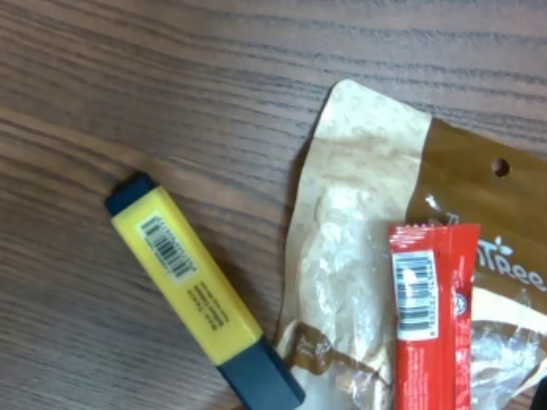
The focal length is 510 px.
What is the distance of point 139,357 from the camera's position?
22.6 cm

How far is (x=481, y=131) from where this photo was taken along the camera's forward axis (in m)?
0.228

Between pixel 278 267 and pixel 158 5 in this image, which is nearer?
pixel 158 5

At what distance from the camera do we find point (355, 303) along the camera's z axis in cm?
20.5

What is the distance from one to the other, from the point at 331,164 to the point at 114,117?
0.091m

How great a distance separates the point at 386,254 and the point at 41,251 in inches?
5.70

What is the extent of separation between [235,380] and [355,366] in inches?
1.95

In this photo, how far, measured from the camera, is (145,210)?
20.2cm

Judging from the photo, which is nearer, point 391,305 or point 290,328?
point 391,305

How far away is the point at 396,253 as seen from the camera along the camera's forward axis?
192 millimetres

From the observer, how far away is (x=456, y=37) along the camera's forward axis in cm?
22.1

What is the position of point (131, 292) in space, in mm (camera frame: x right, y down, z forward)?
(-63, 39, 221)

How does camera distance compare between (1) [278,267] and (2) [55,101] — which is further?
(1) [278,267]

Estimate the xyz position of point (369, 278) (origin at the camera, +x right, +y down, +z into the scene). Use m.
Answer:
(0.037, 0.029, 0.203)

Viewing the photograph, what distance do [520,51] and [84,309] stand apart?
217mm

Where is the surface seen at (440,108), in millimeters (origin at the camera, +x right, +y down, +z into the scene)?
(69, -40, 224)

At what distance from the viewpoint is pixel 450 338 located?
19.5 centimetres

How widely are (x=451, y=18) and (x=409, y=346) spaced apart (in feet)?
0.437

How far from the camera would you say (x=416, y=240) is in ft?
0.632

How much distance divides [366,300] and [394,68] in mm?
96

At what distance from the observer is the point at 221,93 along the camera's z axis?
0.213 metres
